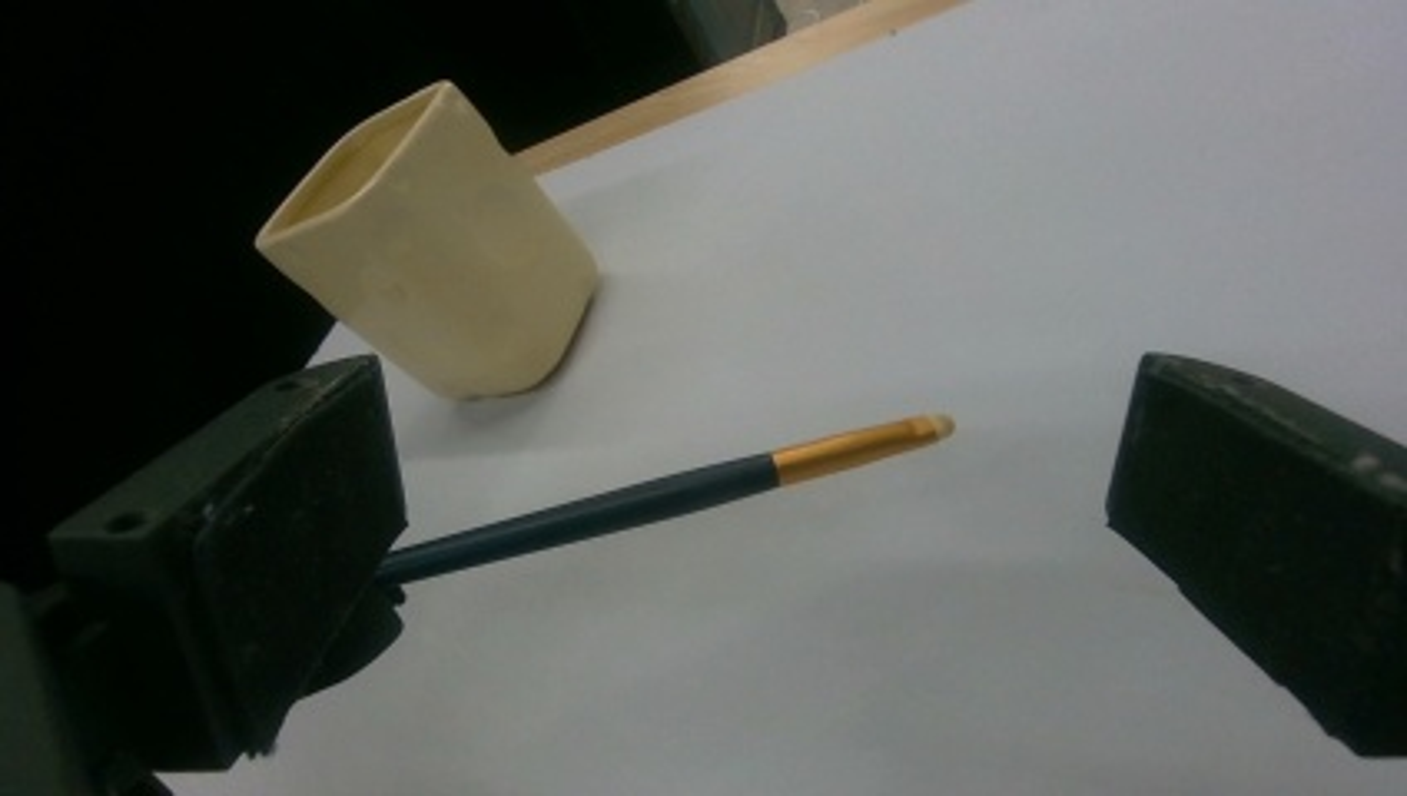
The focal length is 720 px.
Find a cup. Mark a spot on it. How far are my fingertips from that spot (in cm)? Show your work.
Where the fingertips would meet: pixel (759, 453), depth ≈ 11.2 cm
Cup: pixel (416, 233), depth ≈ 26.1 cm
Ahead = object depth - fingertip depth = 26.1 - 11.2 = 14.9 cm
Right of the fingertips ≈ -11.2 cm
Down from the fingertips ≈ -6.9 cm
Straight-line distance = √(ahead² + right² + down²) = √(14.9² + (-11.2)² + (-6.9)²) = 19.9 cm
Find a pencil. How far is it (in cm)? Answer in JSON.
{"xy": [715, 485], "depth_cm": 13.1}
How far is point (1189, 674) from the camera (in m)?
0.140
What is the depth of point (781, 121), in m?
0.364
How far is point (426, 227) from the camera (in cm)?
26.3
